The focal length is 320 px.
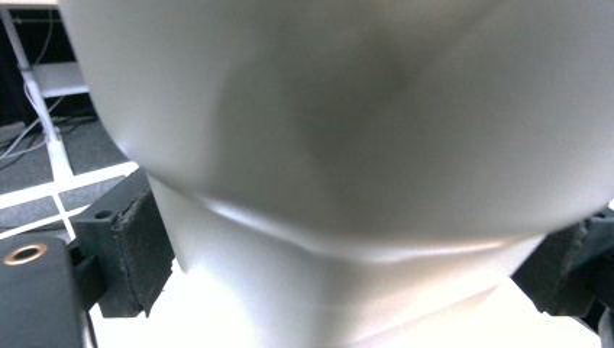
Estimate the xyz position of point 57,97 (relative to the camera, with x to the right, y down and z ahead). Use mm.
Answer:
(-1314, -402, 1637)

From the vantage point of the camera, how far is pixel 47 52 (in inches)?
57.57

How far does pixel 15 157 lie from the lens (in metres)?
1.44

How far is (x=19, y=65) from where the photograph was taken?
4.479ft

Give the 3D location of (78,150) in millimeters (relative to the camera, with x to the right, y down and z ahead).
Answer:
(-1153, -123, 1575)

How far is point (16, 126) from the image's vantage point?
156.3 cm

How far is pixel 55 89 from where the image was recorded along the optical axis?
1.48 m

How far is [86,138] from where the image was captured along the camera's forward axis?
1654 millimetres

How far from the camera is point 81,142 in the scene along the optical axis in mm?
1619

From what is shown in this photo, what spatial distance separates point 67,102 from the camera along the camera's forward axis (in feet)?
5.60

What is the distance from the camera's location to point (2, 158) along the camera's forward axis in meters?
1.42

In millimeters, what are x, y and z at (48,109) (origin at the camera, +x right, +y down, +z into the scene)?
(-1351, -339, 1627)
